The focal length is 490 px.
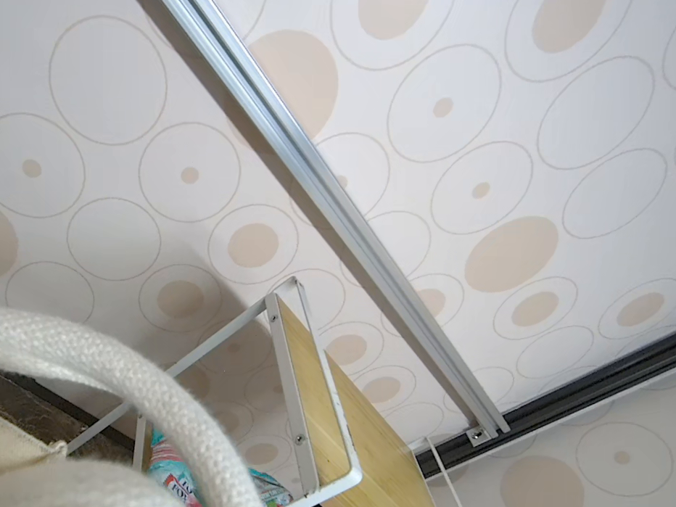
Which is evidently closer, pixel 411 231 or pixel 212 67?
pixel 212 67

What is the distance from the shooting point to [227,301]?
1.967 ft

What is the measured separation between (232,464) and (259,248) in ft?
1.605

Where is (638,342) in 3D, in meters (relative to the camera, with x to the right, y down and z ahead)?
(0.413, 0.131, 0.860)

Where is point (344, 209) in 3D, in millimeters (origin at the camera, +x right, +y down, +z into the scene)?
(0, -39, 527)

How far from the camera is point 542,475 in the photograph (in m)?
0.830

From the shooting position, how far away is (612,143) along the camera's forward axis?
2.073ft

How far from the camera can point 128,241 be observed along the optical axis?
51.0 cm

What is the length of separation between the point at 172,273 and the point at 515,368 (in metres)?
0.540

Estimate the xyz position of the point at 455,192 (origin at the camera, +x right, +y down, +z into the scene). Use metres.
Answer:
(0.116, -0.057, 0.605)

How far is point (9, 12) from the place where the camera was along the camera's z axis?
1.194 ft

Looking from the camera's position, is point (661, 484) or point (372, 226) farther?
point (661, 484)

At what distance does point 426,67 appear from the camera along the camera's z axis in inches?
20.21

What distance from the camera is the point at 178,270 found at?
0.552 meters

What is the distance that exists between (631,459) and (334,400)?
638mm

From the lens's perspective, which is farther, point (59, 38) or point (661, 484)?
point (661, 484)

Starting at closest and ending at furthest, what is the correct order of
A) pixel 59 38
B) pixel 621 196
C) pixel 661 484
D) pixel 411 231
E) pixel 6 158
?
pixel 59 38 < pixel 6 158 < pixel 411 231 < pixel 621 196 < pixel 661 484

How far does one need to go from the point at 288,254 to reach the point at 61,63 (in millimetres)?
303

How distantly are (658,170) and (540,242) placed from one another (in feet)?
0.404

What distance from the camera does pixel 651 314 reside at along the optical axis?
82.9 cm

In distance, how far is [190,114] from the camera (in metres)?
0.461

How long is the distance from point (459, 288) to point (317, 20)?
1.209 ft

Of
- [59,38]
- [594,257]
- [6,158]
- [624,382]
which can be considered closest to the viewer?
[59,38]
